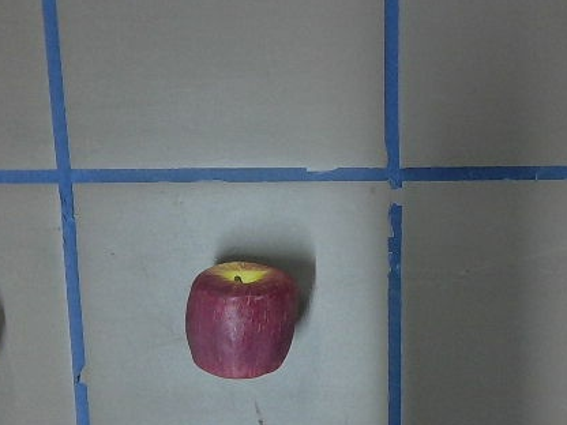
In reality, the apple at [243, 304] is 0.07 m wide.
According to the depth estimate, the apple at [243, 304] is 0.40 m from the camera.
